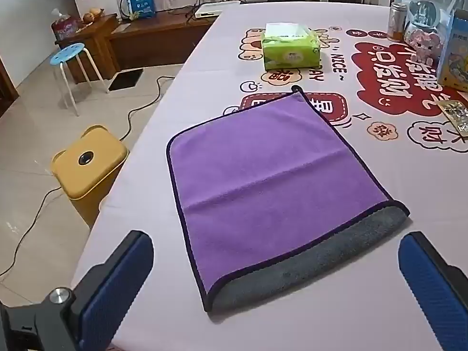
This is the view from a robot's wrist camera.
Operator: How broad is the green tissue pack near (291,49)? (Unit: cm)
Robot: 13.4 cm
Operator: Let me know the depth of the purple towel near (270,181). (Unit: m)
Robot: 0.448 m
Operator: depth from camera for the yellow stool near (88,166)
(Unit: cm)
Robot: 92.1 cm
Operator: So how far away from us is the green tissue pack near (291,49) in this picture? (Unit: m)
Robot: 0.645 m
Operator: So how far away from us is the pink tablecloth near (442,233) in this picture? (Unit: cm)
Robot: 36.2 cm
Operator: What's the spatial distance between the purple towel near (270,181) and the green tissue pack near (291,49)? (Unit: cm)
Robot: 34.3 cm
